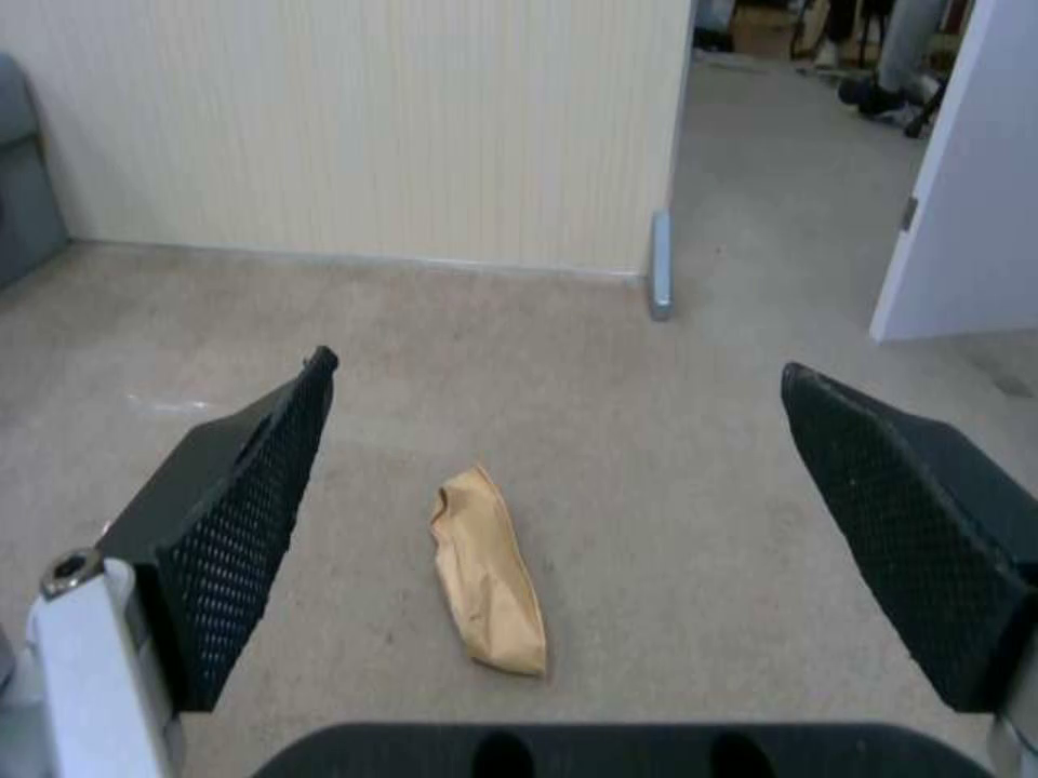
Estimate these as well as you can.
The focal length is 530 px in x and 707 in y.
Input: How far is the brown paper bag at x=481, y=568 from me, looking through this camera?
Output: 51.3 cm
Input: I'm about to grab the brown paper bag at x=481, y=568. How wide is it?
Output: 8.0 cm
